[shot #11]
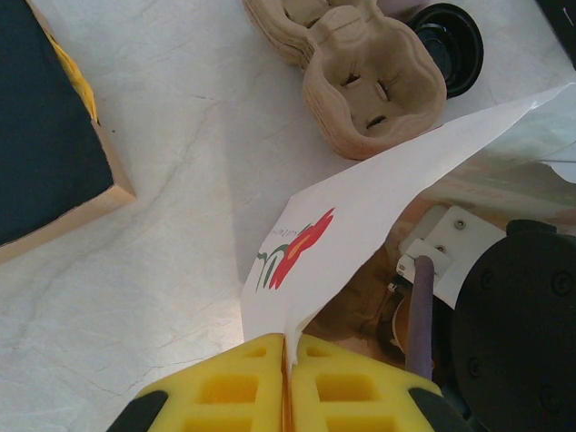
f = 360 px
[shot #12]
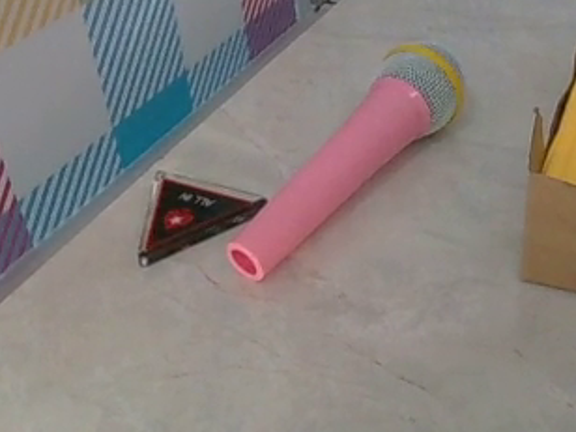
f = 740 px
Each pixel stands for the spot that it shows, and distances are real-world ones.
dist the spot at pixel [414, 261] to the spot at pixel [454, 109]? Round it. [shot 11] 27 centimetres
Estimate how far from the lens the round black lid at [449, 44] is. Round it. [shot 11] 37 centimetres
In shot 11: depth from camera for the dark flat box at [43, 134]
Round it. 29 centimetres
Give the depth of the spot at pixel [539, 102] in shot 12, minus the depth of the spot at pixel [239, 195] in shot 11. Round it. 9 centimetres
